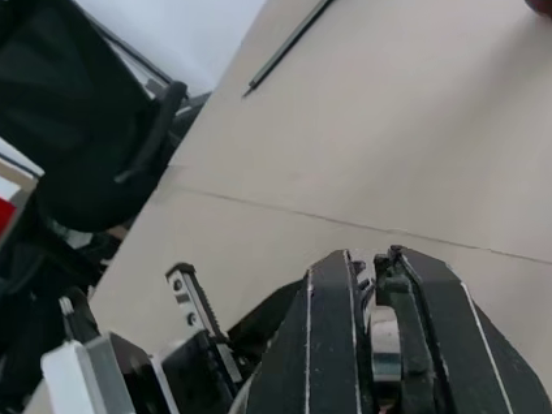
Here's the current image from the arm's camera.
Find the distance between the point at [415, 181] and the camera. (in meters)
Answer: 0.350 meters
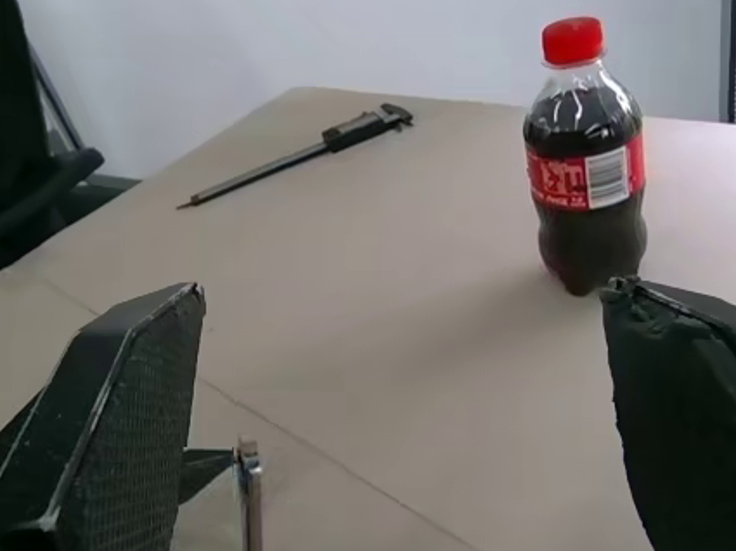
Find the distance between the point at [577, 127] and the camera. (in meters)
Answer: 0.350 meters
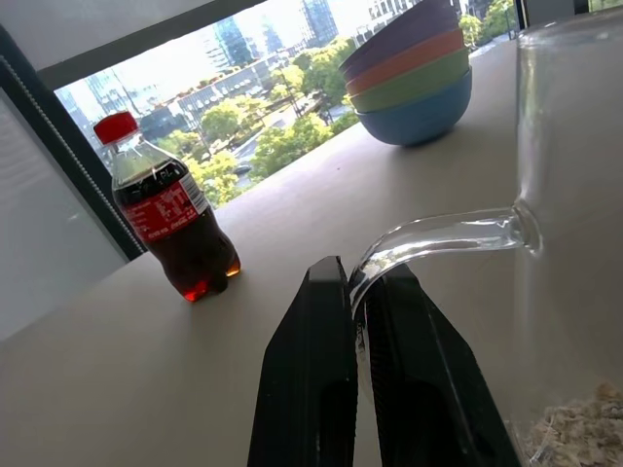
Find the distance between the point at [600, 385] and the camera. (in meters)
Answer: 0.123 meters
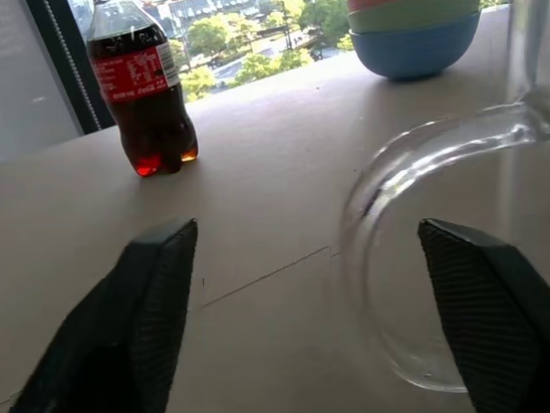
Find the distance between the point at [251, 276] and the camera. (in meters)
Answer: 0.175 meters
